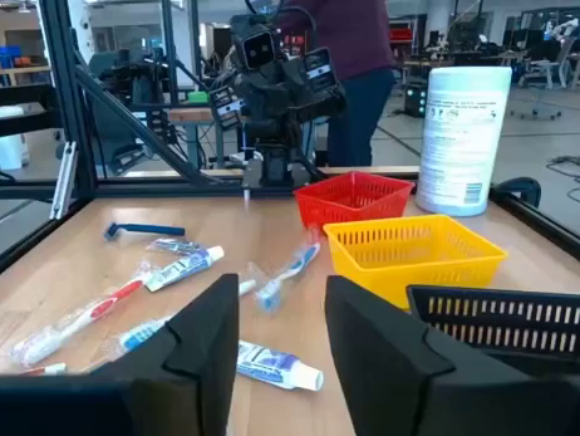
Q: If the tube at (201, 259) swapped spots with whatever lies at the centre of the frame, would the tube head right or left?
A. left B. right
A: B
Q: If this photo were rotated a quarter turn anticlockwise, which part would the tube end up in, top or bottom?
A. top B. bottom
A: B
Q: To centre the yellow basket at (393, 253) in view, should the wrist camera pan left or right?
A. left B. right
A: B
